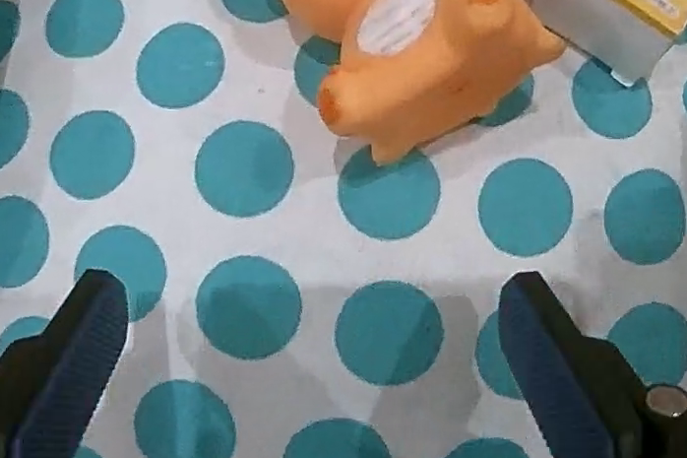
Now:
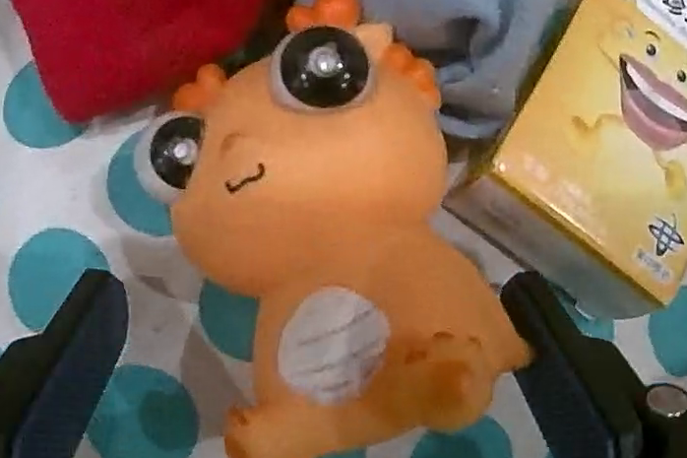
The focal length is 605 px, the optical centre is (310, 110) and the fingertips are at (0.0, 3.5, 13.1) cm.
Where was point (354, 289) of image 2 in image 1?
out of view
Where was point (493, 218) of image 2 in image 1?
out of view
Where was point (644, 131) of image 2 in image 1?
out of view
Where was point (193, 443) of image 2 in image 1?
[289, 184]
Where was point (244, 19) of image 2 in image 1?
out of view
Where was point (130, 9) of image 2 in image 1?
out of view
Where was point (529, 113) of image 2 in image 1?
out of view
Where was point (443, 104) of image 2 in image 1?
out of view
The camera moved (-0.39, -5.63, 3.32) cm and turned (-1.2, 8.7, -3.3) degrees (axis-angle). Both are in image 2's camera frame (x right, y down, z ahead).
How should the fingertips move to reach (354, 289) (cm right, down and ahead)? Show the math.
In image 1: out of view, so can't triangulate
Depth ~ 8.6 cm
Right of the camera = (x - centre x) * depth / focal length = (354 - 310) * 8.6 / 605 = 0.6 cm
Down from the camera = (y - centre y) * depth / focal length = (289 - 110) * 8.6 / 605 = 2.5 cm
Offset = (right, down, depth) - fingertips = (0.6, 2.5, 8.6) - (0.0, 3.5, 13.1) = (0.6, -1.0, -4.5) cm
Between the fingers? no
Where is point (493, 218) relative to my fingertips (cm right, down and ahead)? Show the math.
In image 1: out of view, so can't triangulate
Depth ~ 12.1 cm
Right of the camera = (x - centre x) * depth / focal length = (493 - 310) * 12.1 / 605 = 3.7 cm
Down from the camera = (y - centre y) * depth / focal length = (218 - 110) * 12.1 / 605 = 2.2 cm
Offset = (right, down, depth) - fingertips = (3.7, 2.2, 12.1) - (0.0, 3.5, 13.1) = (3.7, -1.3, -1.0) cm
Between the fingers? maybe
